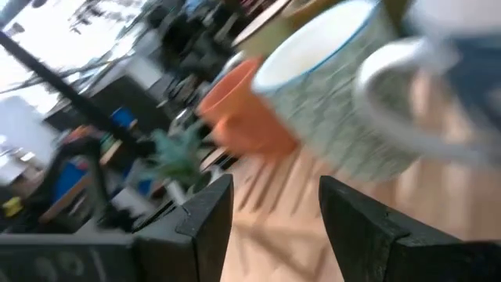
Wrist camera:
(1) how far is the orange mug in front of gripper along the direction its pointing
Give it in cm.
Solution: 15.4
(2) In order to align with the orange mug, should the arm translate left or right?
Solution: left
